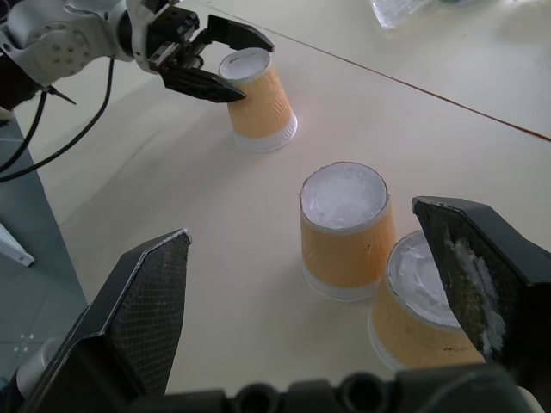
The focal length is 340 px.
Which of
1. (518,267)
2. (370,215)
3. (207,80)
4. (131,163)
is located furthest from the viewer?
(131,163)

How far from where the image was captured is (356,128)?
0.355m

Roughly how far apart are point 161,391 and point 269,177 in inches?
10.64

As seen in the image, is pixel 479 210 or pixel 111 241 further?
pixel 111 241

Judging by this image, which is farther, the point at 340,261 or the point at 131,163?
the point at 131,163

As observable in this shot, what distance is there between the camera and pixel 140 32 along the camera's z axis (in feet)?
0.965

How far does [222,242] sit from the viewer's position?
0.964ft

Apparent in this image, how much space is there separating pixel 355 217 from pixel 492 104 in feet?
0.856

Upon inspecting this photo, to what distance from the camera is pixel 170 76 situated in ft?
1.023

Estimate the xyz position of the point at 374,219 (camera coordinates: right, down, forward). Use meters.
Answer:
(0.058, 0.008, 0.192)

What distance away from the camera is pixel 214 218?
312 millimetres

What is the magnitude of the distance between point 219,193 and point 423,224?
0.819ft

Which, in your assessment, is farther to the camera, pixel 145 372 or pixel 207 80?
pixel 207 80

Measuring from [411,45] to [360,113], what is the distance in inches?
5.81

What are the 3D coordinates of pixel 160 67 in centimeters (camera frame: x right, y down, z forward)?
(-9.9, -12.4, 30.3)

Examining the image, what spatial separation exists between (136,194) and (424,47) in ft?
1.276

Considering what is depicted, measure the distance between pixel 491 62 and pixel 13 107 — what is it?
50.4 centimetres

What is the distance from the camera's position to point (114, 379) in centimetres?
6.2

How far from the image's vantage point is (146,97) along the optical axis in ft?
1.502

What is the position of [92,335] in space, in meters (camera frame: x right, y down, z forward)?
(-0.031, 0.022, 0.058)

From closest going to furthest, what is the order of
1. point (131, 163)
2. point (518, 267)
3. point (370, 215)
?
point (518, 267) → point (370, 215) → point (131, 163)

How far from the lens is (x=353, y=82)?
0.406 metres

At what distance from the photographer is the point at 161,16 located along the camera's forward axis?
0.993 ft
